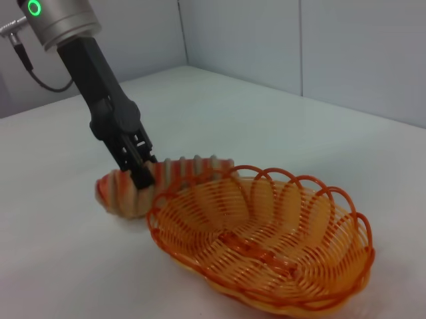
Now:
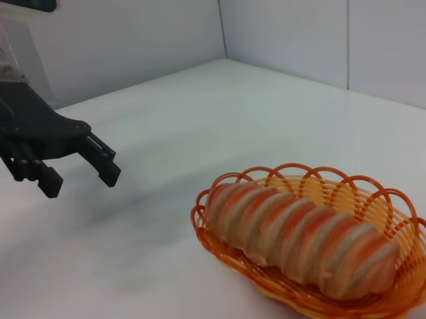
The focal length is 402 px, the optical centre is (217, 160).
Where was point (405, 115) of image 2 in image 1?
[354, 120]
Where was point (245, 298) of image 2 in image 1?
[198, 294]
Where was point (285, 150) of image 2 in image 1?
[242, 153]
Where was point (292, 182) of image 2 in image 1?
[244, 183]
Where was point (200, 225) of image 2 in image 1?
[156, 227]
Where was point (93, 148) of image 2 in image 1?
moved
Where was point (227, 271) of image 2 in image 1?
[181, 270]
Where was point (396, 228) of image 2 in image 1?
[338, 223]
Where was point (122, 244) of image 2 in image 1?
[77, 247]
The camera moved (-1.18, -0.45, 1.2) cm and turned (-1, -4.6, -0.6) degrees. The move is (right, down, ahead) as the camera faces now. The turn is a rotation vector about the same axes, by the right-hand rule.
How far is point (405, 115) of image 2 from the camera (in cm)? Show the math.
Match in image 1: (354, 120)
Lens distortion: small
Corrected for the turn = (354, 120) rotated by (1, 4.6, 0.6) degrees = (392, 113)
Parallax in x = 392 − 405 = -13 px
Pixels from centre = 392 − 217 = 175 px
Depth = (focal length × move right − pixels from centre × move ahead) ÷ parallax = (402 × (-1.18) − 175 × 1.2) ÷ (-13) = (-474.36 − 210) ÷ (-13) = -684.36 ÷ (-13) = 52.6 cm
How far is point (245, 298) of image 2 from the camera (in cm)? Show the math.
Match in image 1: (198, 294)
Lens distortion: small
Corrected for the turn = (198, 294) rotated by (1, 4.6, 0.6) degrees = (229, 286)
Parallax in x = 229 − 245 = -16 px
Pixels from centre = 229 − 217 = 12 px
Depth = (focal length × move right − pixels from centre × move ahead) ÷ parallax = (402 × (-1.18) − 12 × 1.2) ÷ (-16) = (-474.36 − 14.4) ÷ (-16) = -488.76 ÷ (-16) = 30.5 cm
